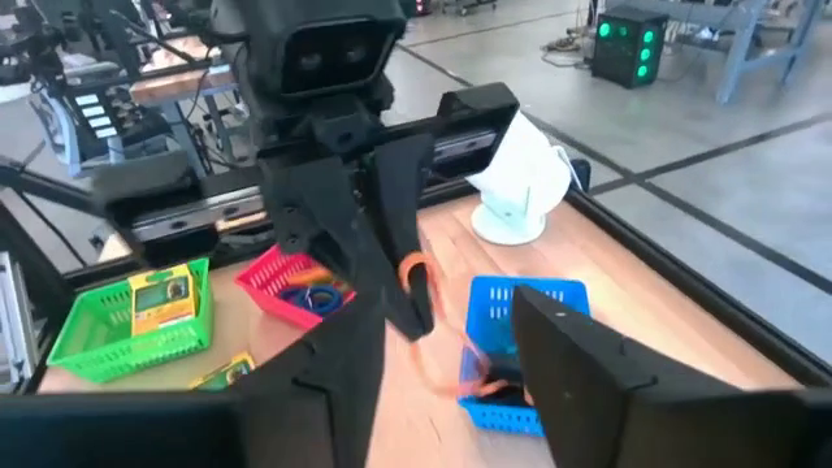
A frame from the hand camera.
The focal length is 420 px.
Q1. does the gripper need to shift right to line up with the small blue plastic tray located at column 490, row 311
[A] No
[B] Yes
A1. B

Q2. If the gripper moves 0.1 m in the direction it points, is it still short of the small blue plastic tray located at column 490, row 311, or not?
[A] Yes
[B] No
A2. A

